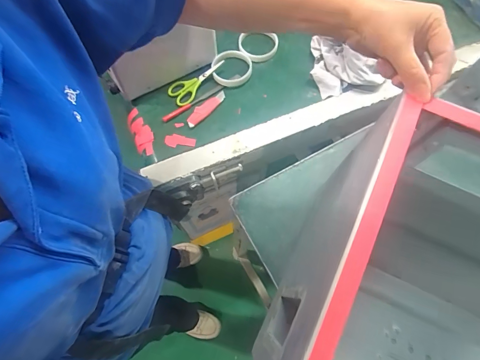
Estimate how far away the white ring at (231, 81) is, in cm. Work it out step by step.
Opposite edges: (210, 67), (252, 67)
Real size ≈ 8.5 cm
Size in the image = 252 - 210 = 42 px
Focal length ≈ 320 px
Depth = focal length × real size / size in the image = 320 × 8.5 / 42 = 64.8 cm
